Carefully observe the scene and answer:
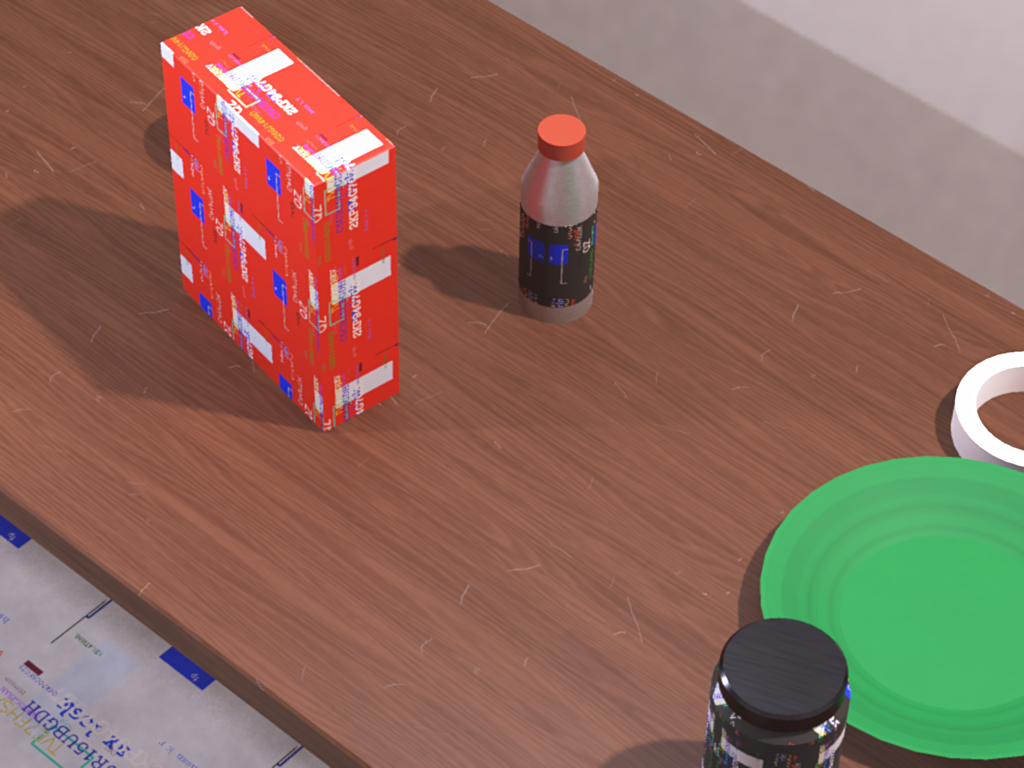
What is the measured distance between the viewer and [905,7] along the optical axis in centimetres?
219.5

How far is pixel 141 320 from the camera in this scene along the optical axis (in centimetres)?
186.0

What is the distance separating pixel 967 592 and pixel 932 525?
2.10 inches

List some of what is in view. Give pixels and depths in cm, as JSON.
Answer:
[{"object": "box", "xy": [284, 216], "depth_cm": 169.3}, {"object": "bottle", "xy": [558, 224], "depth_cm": 180.0}]

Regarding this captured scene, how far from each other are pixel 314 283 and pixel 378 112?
0.334 m

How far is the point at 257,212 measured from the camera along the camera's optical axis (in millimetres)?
1723

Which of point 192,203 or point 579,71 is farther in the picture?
point 579,71

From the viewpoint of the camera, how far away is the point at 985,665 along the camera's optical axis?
5.478ft

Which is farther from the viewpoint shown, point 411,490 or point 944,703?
point 411,490

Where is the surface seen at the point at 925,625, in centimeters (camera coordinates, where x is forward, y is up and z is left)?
(169.0, -14.4, -24.6)

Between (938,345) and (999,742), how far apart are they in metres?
0.334

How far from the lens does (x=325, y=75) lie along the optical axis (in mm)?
2034

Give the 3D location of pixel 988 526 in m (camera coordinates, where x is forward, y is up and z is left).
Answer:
(1.739, -0.087, -0.292)

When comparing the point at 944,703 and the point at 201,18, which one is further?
the point at 201,18

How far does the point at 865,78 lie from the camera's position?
89.39 inches

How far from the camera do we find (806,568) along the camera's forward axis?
1.706m

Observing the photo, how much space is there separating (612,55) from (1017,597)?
35.46 inches

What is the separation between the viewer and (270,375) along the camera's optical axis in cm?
182.3
